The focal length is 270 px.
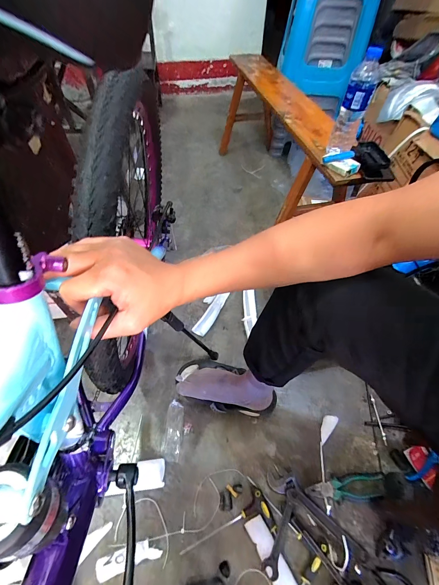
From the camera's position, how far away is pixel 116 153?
0.334m

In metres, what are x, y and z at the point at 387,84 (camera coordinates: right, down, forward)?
(0.707, -0.877, 1.135)

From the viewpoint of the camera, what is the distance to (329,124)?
2.975 ft

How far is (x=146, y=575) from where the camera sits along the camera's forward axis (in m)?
0.546

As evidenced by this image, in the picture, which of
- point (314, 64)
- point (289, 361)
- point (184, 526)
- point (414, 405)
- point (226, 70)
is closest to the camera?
point (414, 405)

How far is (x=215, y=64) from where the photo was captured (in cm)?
176.2

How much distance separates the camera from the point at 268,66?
1159mm

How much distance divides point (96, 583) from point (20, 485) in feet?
1.931

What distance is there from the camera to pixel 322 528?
1.942 ft

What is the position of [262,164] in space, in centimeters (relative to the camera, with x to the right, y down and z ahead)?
(24.0, -71.3, 150.0)

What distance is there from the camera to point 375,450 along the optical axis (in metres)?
0.688

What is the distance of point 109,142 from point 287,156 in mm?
1293

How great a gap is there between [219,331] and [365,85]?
0.740 metres

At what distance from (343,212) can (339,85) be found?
1.413 metres

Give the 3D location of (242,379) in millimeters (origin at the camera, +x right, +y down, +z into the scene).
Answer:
(57, 213, 659)

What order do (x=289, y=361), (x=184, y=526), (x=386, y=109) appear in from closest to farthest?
(x=289, y=361) < (x=184, y=526) < (x=386, y=109)

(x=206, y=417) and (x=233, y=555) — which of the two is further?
(x=206, y=417)

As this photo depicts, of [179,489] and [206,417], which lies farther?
[206,417]

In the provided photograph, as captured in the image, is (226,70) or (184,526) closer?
(184,526)

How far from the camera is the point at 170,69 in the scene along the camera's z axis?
1700mm

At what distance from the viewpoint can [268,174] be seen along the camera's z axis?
54.05 inches

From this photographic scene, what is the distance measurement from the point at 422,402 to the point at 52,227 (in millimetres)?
796

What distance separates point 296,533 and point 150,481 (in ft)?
1.106
